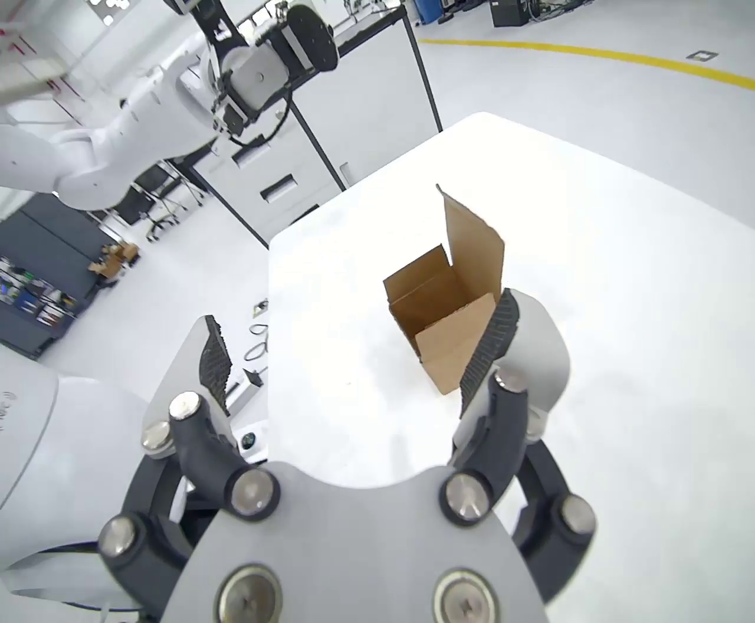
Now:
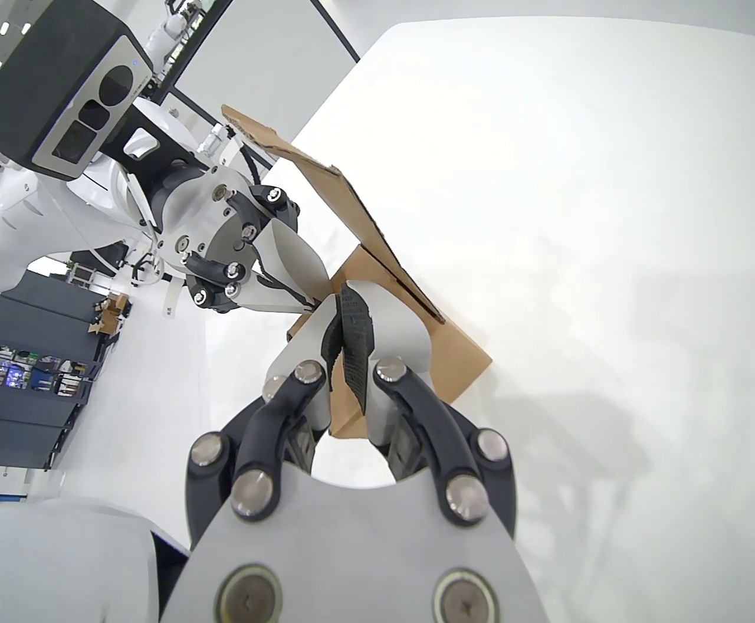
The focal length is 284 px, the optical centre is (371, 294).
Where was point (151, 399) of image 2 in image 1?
[134, 351]
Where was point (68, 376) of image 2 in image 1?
[54, 306]
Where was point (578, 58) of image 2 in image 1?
[605, 193]
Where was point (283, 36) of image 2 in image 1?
[386, 87]
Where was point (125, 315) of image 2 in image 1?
[130, 264]
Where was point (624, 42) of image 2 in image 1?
[636, 192]
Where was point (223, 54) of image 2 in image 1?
[337, 86]
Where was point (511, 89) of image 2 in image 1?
[556, 198]
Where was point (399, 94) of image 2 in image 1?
[474, 170]
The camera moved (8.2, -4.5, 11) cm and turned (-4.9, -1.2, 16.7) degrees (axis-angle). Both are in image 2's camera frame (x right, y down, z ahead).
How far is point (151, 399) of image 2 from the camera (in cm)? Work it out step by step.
In image 1: (134, 351)
Lens distortion: too large to triangulate
Depth ~ 215.2 cm
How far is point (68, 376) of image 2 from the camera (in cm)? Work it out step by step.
In image 1: (54, 306)
Lens distortion: too large to triangulate
Depth ~ 325.1 cm
